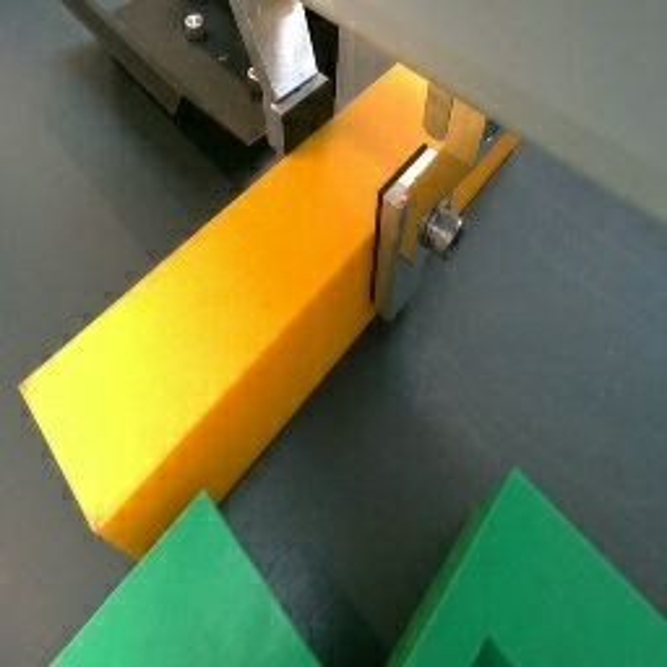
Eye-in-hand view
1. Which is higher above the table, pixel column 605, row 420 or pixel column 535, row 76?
pixel column 535, row 76
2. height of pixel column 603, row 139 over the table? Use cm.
9.2
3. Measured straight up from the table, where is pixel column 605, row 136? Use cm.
9.3
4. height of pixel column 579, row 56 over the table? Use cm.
9.8
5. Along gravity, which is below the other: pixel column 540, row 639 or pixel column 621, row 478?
pixel column 621, row 478
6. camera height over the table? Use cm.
12.5
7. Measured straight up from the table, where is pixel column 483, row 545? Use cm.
3.0
